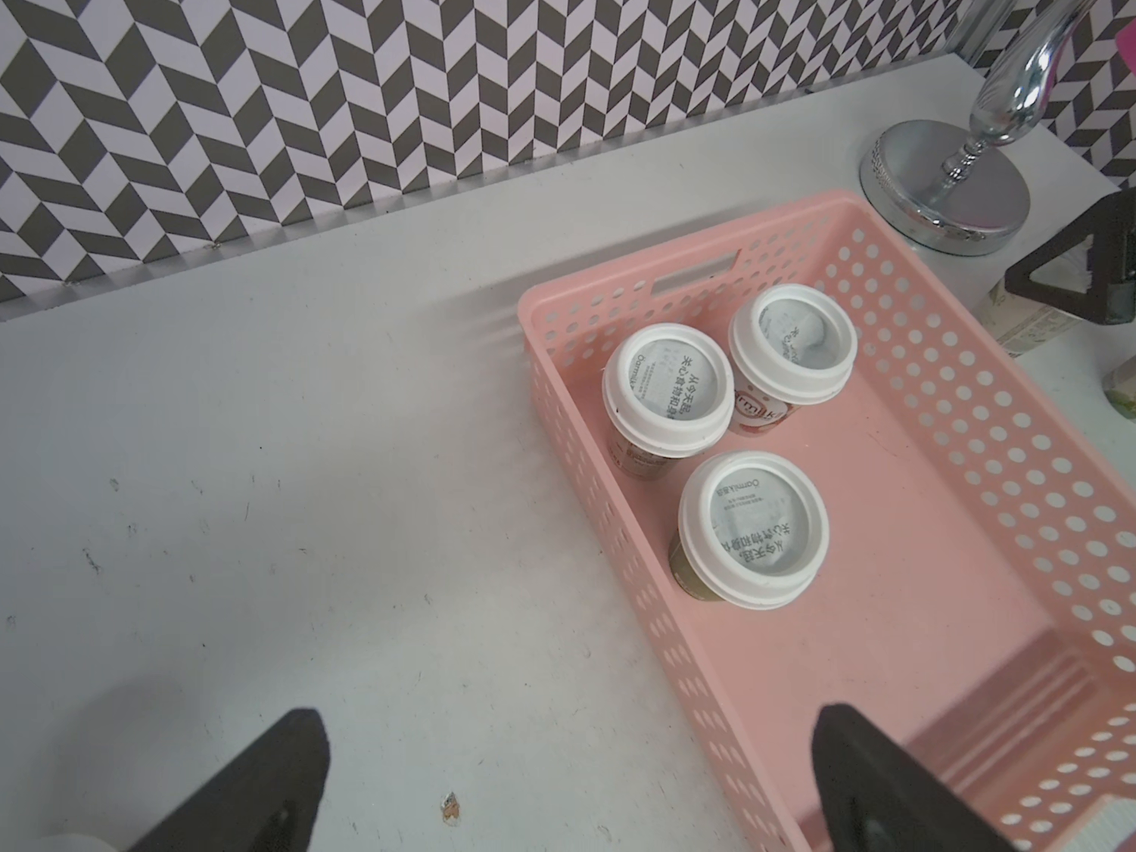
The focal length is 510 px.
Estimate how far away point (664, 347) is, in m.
0.288
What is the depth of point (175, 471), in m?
0.310
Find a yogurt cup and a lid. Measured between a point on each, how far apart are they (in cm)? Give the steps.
Yogurt cup: at (791, 333), depth ≈ 31.3 cm
Lid: at (670, 374), depth ≈ 28.6 cm
Difference in the image plane ≈ 8.5 cm
Depth difference = 31.3 − 28.6 = 2.7 cm
Distance = √(difference in the image plane² + depth difference²) = √(8.5² + 2.7²) = 8.9 cm
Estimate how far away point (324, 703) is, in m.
0.263
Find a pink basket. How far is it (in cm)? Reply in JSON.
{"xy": [1008, 614], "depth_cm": 31.5}
